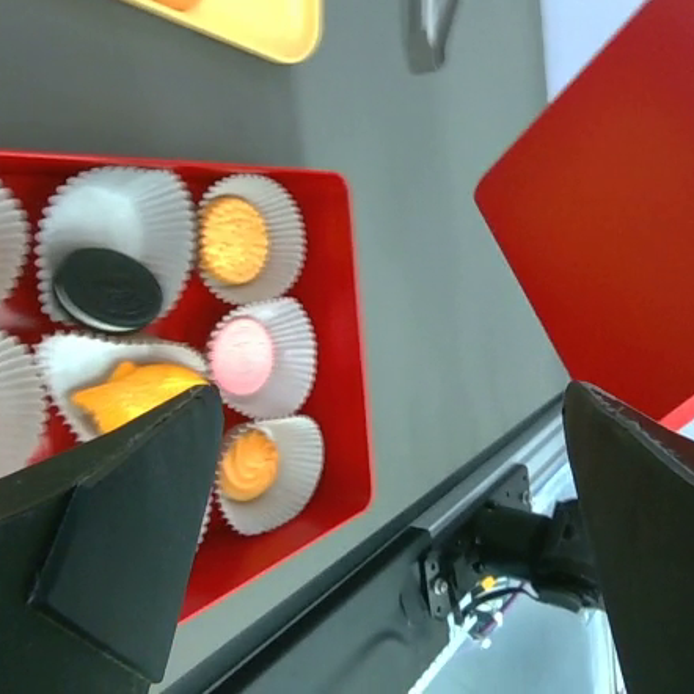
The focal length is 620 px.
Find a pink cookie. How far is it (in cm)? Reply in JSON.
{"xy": [244, 344], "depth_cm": 35.1}
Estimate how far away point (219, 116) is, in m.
0.349
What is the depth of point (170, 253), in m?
0.301
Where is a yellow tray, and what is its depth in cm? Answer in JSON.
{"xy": [261, 3], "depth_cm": 37.0}
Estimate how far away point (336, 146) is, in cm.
42.9
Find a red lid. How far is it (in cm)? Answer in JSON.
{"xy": [683, 215], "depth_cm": 21.7}
